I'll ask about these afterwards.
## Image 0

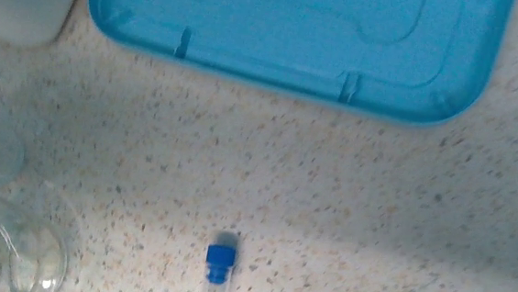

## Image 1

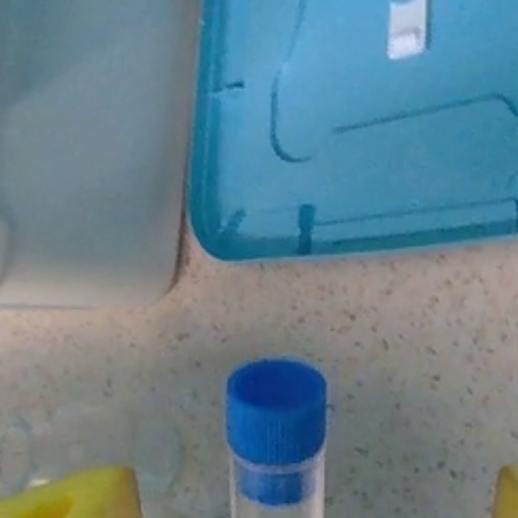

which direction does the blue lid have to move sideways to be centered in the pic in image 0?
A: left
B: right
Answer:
A: left
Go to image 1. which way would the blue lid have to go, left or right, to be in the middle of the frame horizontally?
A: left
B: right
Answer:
A: left
